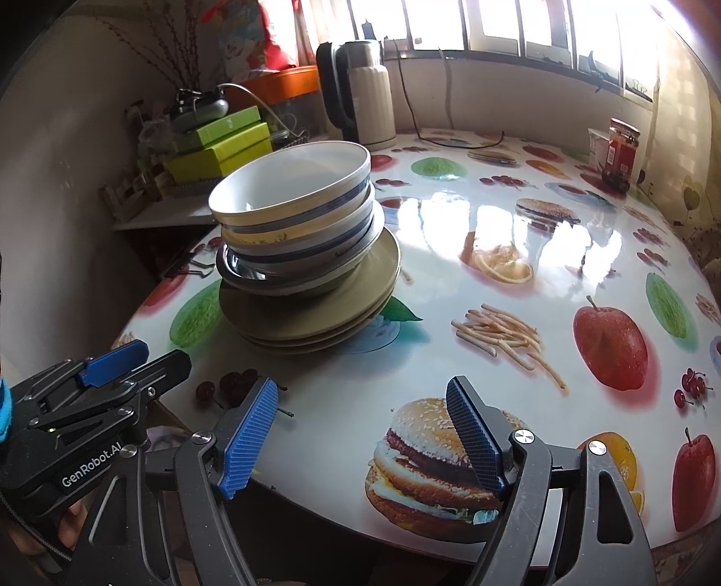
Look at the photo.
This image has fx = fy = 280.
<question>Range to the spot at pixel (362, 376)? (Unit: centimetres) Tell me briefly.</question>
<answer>The spot at pixel (362, 376) has a depth from the camera of 17.5 cm.</answer>
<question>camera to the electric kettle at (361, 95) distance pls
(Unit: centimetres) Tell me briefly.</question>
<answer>The electric kettle at (361, 95) sits 39.8 cm from the camera.</answer>
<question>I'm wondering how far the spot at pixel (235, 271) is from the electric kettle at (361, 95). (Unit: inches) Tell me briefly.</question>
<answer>Between the electric kettle at (361, 95) and the spot at pixel (235, 271), the distance is 16.9 in.</answer>
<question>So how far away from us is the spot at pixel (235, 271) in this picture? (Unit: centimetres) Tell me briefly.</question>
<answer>Along the camera's viewing axis, the spot at pixel (235, 271) is 17.8 cm out.</answer>
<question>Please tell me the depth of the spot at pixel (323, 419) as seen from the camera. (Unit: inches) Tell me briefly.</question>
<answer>The range from the camera to the spot at pixel (323, 419) is 6.2 in.</answer>
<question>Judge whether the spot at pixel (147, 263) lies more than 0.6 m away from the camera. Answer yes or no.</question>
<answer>Yes.</answer>
